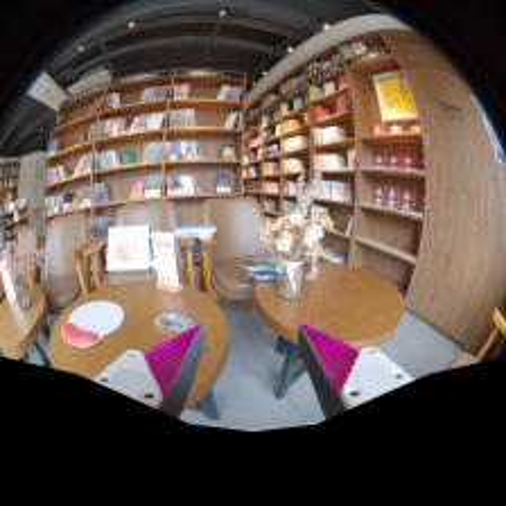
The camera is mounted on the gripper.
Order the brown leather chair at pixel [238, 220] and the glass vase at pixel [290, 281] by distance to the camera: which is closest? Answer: The glass vase is the nearer one.
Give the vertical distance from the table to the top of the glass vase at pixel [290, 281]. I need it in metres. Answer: It reaches 0.137m.
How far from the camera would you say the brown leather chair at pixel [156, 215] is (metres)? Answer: Looks like 1.209m.
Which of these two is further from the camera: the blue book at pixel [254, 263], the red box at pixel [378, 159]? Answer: The red box, by depth.
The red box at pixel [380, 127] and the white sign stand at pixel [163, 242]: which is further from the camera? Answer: The red box is further away.
